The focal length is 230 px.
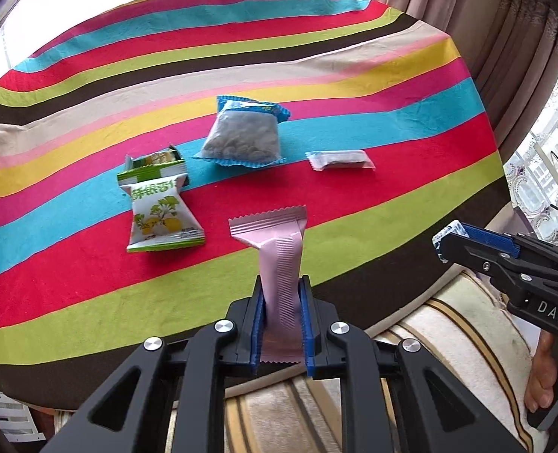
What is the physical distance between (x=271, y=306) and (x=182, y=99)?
0.287 metres

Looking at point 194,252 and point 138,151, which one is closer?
point 194,252

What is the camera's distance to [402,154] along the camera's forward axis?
245 mm

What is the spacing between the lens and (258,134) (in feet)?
0.607

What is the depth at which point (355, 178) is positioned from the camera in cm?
21.3

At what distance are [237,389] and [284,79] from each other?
0.378 metres

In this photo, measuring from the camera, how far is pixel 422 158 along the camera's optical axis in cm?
24.8

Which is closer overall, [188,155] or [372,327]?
[372,327]

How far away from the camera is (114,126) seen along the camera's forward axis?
0.221 m

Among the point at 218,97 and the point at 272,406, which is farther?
the point at 218,97

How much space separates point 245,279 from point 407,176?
0.667ft

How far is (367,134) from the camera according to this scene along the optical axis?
0.254m

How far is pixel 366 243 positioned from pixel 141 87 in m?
0.364

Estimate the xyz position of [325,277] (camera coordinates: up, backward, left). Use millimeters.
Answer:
(-37, -162, -33)

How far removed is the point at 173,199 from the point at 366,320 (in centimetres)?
16.1

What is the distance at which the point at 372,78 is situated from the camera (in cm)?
30.5

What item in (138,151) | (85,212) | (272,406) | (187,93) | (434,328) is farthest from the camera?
(187,93)

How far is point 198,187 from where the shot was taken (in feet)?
0.623

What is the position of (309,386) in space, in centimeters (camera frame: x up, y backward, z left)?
(-10.1, -11.9, -1.8)

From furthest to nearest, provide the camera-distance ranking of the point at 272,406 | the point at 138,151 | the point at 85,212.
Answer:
1. the point at 138,151
2. the point at 85,212
3. the point at 272,406

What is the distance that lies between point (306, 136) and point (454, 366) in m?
0.250

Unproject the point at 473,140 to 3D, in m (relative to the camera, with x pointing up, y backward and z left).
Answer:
(0.144, -0.261, -0.321)

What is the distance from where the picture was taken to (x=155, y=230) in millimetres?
149
